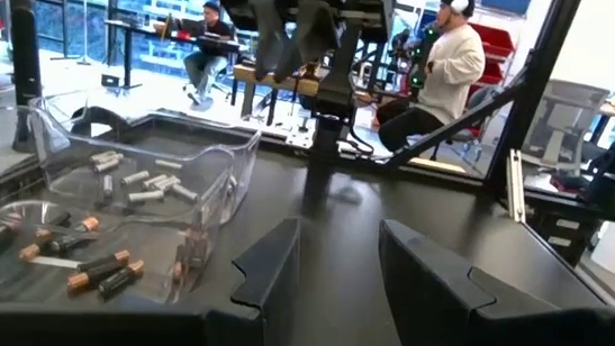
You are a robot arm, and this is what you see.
Query: Can the camera see the table right now? (Y/N)
Result: Y
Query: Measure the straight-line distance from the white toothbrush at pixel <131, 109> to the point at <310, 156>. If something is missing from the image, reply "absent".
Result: absent
Query: What's the 3D distance the point at <144, 35> to the point at <27, 230>?
Result: 3.55 m
